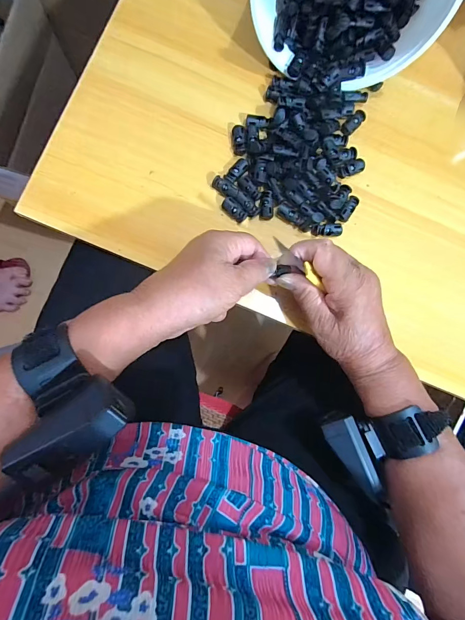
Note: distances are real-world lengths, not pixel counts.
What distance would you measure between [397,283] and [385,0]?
0.862 ft

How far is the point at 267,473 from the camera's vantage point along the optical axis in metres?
0.267

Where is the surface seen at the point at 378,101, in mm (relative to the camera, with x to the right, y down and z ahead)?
(158, -225, 356)

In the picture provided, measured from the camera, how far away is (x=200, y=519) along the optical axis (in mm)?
214

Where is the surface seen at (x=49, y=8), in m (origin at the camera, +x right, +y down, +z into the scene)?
(-0.344, -0.566, 0.619)

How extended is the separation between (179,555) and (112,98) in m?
0.388

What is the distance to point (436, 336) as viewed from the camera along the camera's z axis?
35.3 centimetres

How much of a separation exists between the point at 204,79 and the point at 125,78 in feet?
0.264

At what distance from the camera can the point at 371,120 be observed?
35.3cm

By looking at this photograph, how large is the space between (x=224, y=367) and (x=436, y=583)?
57.9cm

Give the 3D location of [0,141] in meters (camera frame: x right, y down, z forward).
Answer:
(-0.422, -0.307, 0.599)

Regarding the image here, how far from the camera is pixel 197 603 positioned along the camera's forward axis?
0.500 ft

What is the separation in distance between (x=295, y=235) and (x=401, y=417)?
0.637ft

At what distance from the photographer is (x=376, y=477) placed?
28.3 centimetres

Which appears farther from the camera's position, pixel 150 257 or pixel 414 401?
pixel 150 257

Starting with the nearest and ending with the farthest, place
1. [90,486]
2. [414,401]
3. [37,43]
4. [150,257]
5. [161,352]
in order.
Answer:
[90,486]
[414,401]
[150,257]
[161,352]
[37,43]

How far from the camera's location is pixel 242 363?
80.3cm

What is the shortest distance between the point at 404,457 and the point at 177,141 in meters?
0.357

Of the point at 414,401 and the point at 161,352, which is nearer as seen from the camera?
the point at 414,401

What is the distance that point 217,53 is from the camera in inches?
13.82

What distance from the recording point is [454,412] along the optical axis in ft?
1.604

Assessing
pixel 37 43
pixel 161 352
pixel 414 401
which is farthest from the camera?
pixel 37 43
